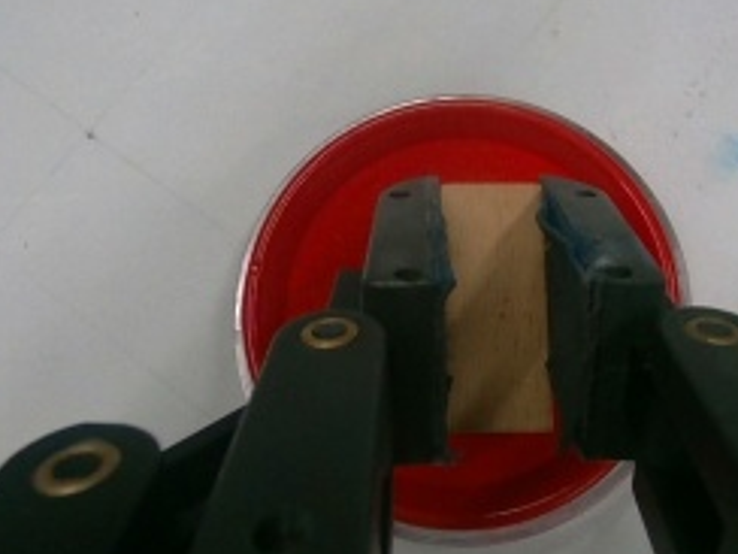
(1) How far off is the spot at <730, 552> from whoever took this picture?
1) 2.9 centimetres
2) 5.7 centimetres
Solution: 2) 5.7 centimetres
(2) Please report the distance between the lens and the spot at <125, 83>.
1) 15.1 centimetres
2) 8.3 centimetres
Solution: 1) 15.1 centimetres
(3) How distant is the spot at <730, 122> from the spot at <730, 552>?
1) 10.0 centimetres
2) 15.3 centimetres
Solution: 1) 10.0 centimetres
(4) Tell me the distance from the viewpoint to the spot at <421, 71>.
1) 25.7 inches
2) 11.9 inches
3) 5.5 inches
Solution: 3) 5.5 inches
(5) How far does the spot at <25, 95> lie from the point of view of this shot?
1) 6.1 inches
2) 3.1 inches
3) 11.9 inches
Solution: 1) 6.1 inches
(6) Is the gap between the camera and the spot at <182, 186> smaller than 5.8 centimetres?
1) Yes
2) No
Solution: 2) No
